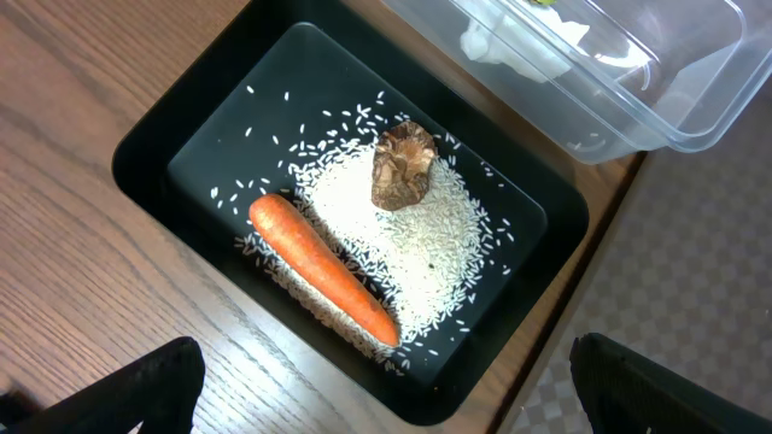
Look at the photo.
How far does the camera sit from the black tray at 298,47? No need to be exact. 30 centimetres
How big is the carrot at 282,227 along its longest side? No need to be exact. 13 centimetres
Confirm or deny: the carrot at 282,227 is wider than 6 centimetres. No
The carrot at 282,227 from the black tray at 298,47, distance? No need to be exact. 14 centimetres
